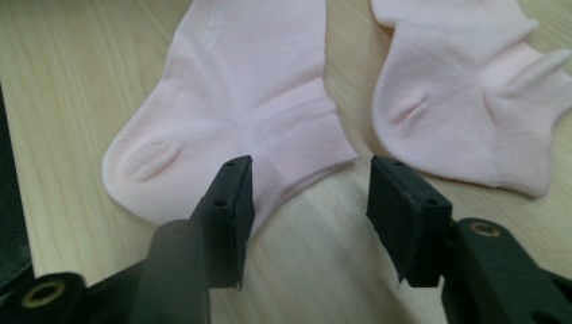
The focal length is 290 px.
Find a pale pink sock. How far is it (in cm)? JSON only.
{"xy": [437, 15], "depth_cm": 16.5}
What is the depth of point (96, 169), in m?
0.126
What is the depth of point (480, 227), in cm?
6.6
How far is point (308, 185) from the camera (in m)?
0.119
